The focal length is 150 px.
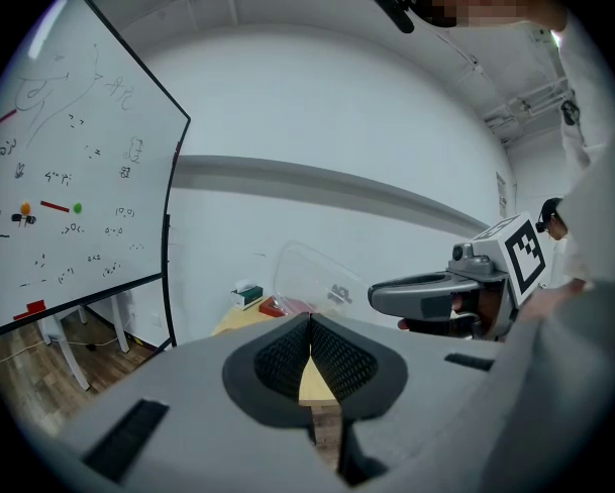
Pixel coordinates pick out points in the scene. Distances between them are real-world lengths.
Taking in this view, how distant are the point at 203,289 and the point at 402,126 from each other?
1638mm

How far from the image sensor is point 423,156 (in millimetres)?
770

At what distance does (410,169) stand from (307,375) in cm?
112.0

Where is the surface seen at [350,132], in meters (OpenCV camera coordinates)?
(0.239, -0.619, 0.696)

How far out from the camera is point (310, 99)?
25.70 inches

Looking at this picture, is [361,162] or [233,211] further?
[233,211]

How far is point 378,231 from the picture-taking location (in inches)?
36.54

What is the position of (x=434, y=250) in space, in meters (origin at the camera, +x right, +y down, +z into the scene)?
(1.015, 0.035, 1.016)

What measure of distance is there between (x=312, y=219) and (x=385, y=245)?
513 millimetres

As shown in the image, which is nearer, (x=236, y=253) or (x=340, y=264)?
(x=236, y=253)

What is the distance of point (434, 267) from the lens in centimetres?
102.9

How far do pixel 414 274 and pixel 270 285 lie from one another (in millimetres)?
1027

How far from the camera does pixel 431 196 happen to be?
800mm

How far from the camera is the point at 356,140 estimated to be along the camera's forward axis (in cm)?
70.3

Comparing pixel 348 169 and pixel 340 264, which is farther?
pixel 340 264

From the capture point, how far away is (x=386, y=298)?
13.0cm

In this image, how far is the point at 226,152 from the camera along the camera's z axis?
0.628m

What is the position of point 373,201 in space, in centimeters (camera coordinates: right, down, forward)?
(41.9, -28.5, 90.5)

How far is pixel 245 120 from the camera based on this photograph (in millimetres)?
623

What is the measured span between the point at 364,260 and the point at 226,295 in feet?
2.873

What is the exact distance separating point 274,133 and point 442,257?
4.954ft
